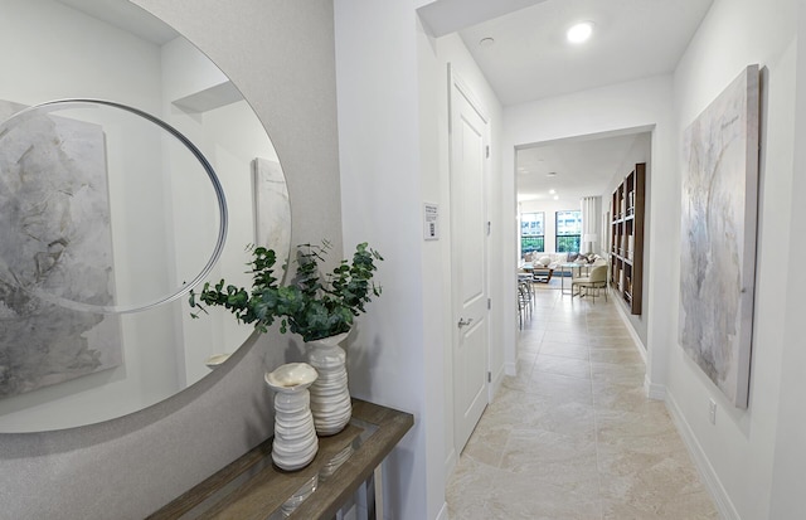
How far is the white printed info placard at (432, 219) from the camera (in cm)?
141.9
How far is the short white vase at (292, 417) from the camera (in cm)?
102.4
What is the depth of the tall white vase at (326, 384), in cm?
118.1
